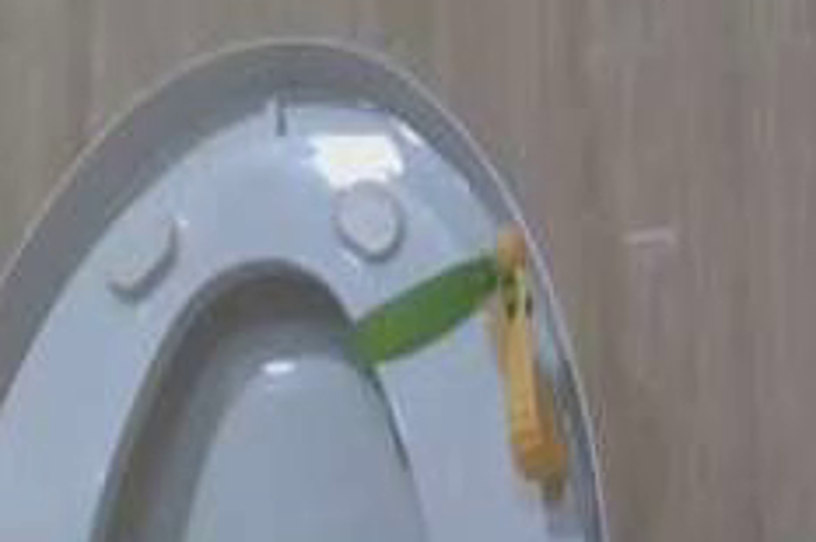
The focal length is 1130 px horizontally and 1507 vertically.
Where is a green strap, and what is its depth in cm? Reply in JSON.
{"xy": [439, 302], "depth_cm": 60.3}
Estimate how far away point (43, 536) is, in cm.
61.2
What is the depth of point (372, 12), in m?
0.910
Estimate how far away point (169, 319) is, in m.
0.633
